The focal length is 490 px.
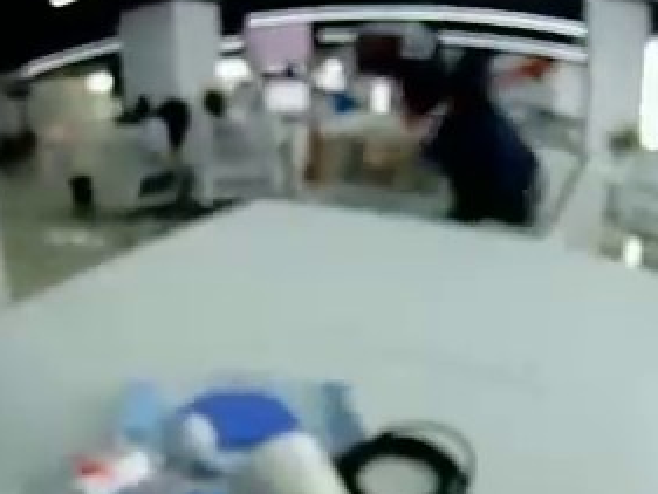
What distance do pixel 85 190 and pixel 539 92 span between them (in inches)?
191.51

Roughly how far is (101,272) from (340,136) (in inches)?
72.98

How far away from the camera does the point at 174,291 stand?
0.703m

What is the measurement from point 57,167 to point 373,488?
496.7 cm

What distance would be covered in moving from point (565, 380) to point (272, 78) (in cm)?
338.7

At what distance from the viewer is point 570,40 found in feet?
15.932

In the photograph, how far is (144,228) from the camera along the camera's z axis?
3562 mm

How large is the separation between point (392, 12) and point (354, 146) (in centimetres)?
359.3

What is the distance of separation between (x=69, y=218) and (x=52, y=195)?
418 mm

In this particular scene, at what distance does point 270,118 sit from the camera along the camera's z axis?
9.975 ft

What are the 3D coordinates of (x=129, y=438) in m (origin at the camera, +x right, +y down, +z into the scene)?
(-0.164, 0.157, 0.366)

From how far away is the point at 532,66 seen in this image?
514.7cm

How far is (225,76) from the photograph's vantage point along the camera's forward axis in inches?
201.08

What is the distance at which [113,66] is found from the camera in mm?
4649

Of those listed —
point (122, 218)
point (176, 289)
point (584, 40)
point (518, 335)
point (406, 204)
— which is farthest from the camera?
point (584, 40)

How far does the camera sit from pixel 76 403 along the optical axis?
0.427 m

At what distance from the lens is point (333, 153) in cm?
252.4

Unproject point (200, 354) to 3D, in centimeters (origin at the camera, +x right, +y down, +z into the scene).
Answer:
(-14.3, 11.9, 53.2)

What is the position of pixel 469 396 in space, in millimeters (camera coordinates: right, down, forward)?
(146, 144, 476)

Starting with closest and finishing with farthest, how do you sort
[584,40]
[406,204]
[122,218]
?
[406,204]
[122,218]
[584,40]

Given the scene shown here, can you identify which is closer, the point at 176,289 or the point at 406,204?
the point at 176,289

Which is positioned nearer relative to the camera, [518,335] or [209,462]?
[209,462]

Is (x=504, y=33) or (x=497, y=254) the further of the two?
(x=504, y=33)
